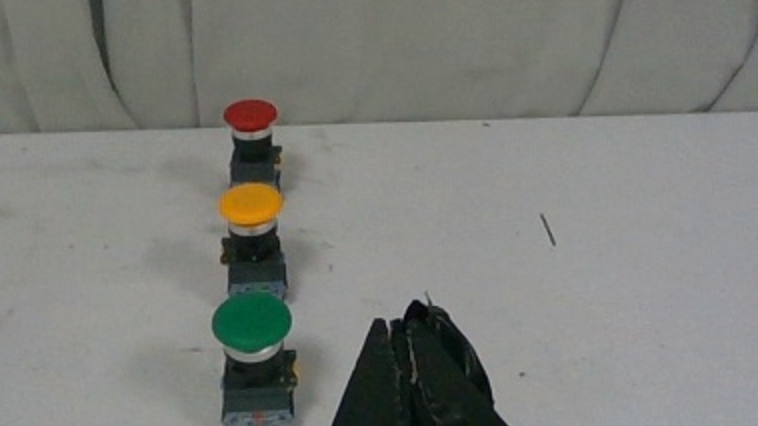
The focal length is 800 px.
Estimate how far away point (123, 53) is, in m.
0.651
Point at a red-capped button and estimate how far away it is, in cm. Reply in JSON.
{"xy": [249, 115], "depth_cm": 56.9}
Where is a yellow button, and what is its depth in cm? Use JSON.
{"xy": [253, 205], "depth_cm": 46.7}
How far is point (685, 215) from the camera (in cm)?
57.7
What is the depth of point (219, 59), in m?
0.656
